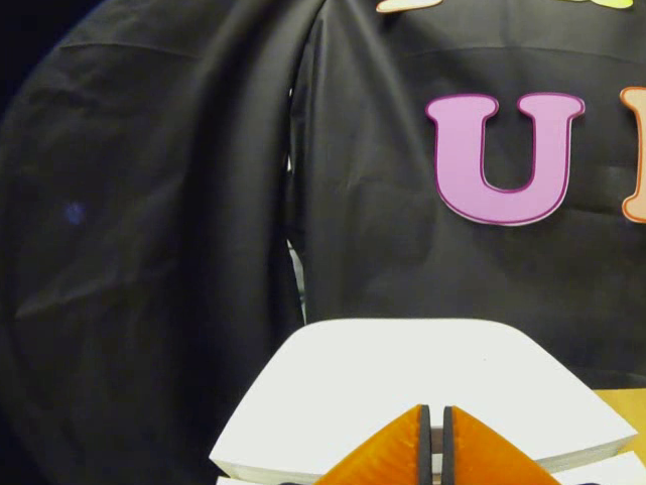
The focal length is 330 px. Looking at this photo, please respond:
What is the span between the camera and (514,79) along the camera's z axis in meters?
0.458

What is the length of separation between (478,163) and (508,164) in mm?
56

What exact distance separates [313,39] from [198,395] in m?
0.863

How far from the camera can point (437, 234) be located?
1.896 feet

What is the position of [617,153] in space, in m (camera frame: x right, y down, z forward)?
(0.468, -0.195, 0.356)

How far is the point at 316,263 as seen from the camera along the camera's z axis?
0.680 metres

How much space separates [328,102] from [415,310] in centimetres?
53.0

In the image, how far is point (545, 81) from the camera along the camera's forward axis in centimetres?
41.9

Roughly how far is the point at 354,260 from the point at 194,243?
1.047 feet

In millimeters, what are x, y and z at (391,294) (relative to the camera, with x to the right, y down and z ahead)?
(135, 119, 626)

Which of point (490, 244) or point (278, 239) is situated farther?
point (278, 239)

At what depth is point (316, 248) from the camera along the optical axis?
0.675m

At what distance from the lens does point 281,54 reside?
1.983 feet

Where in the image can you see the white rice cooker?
(420, 381)

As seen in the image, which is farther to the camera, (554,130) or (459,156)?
(459,156)

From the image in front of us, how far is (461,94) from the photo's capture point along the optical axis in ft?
1.729

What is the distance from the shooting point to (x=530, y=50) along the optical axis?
0.427 metres

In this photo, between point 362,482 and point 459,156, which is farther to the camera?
point 459,156
